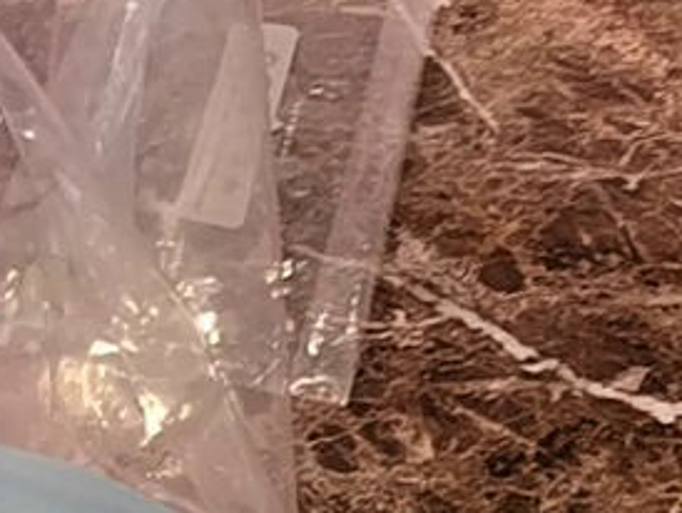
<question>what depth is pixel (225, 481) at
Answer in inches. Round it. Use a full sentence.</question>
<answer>The camera sees pixel (225, 481) at a depth of 11 inches.</answer>
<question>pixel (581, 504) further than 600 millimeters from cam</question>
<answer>No.</answer>
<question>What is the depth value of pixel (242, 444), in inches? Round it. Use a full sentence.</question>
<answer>In this image, the depth of pixel (242, 444) is roughly 11 inches.</answer>
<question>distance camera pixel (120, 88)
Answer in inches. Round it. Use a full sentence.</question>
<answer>Pixel (120, 88) is at a depth of 14 inches.</answer>
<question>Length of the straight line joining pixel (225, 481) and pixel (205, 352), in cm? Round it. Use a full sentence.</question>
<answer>From pixel (225, 481) to pixel (205, 352) it is 5 centimeters.</answer>
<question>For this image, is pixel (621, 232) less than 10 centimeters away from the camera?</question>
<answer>No.</answer>
